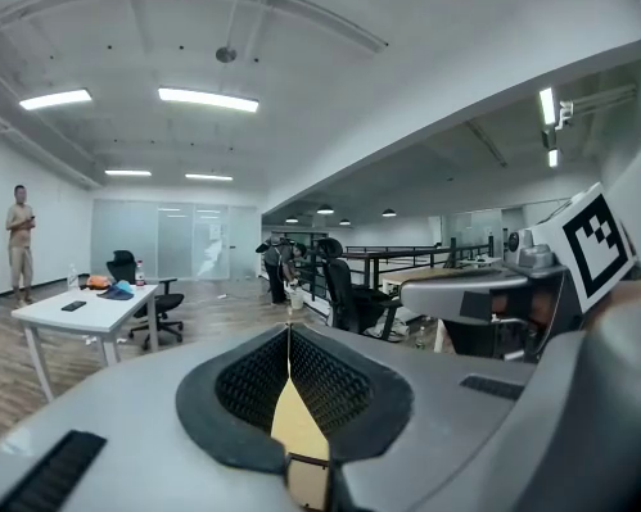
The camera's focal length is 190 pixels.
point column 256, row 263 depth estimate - 6.0 m
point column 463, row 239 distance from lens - 6.7 m
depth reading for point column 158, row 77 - 1.5 m
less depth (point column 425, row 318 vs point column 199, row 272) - point column 425, row 318
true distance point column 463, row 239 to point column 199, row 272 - 9.1 m
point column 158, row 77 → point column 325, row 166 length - 3.1 m
